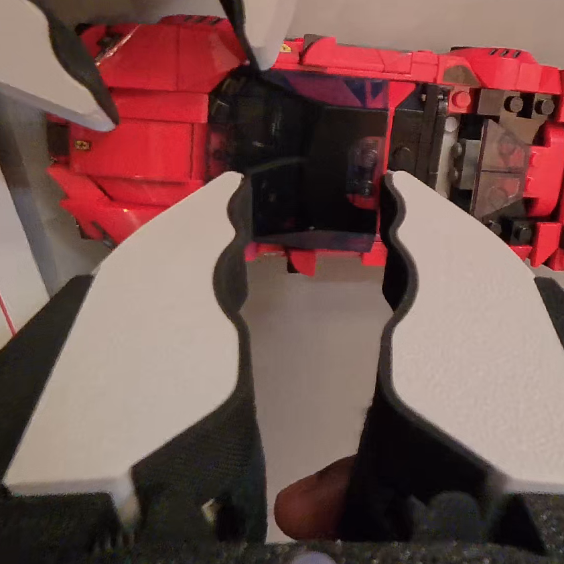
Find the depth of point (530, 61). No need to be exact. Maybe 15 cm.
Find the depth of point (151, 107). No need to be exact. Maybe 14 cm.
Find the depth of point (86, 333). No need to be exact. Maybe 9 cm.
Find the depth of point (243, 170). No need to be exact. Maybe 14 cm.
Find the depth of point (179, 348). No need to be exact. Maybe 8 cm.
